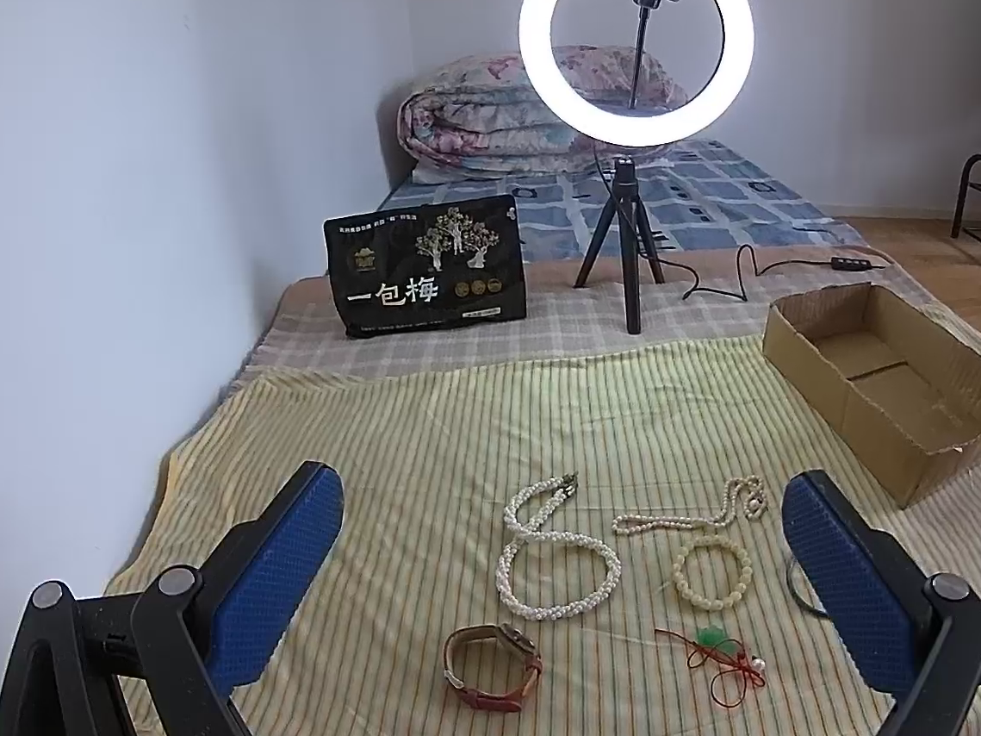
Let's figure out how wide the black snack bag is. 14.8cm
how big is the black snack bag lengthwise 23.6cm
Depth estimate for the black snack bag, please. 62.2cm
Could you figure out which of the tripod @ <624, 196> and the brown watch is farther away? the tripod
